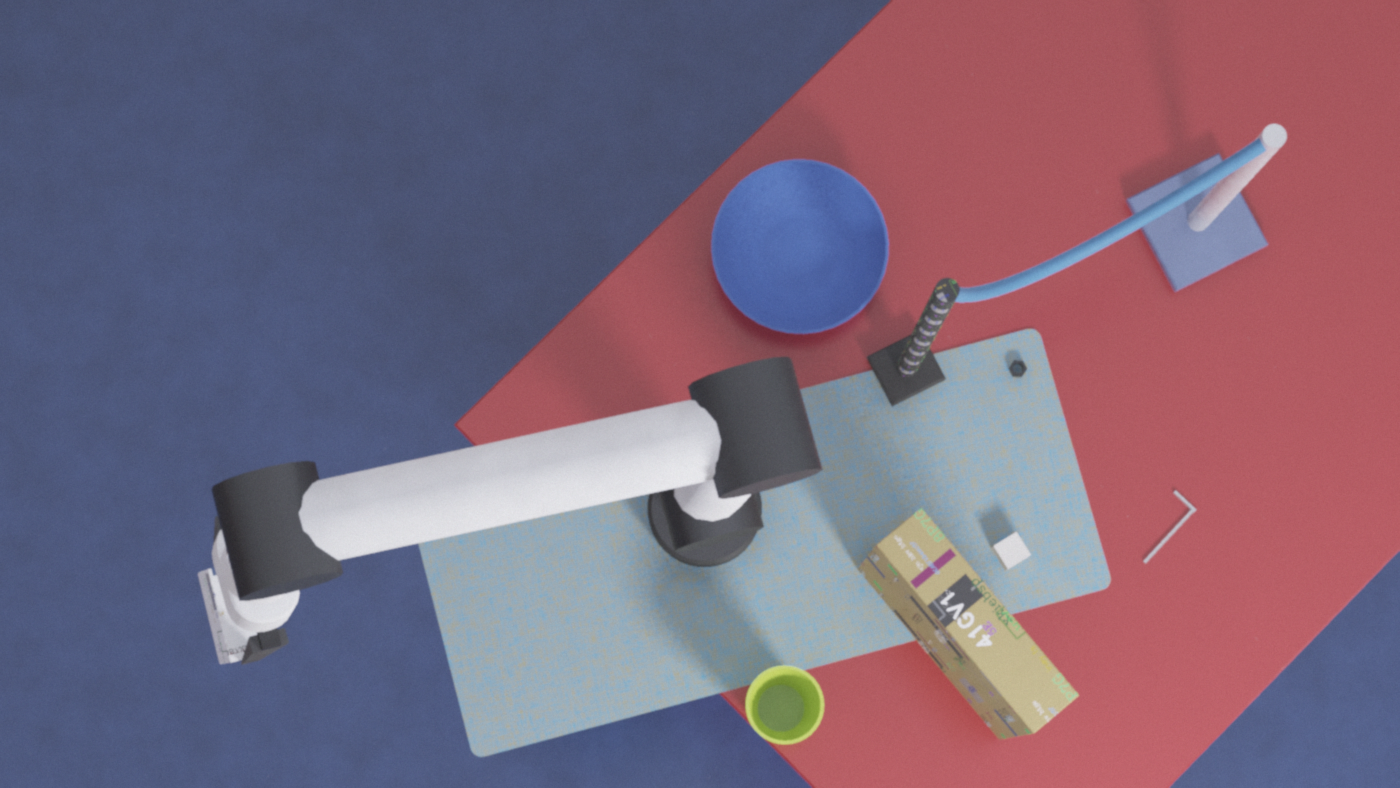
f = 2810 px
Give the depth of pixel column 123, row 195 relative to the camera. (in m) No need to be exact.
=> 3.7
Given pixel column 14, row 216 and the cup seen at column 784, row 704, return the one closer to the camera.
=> cup seen at column 784, row 704
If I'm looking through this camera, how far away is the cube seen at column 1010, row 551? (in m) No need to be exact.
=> 2.8
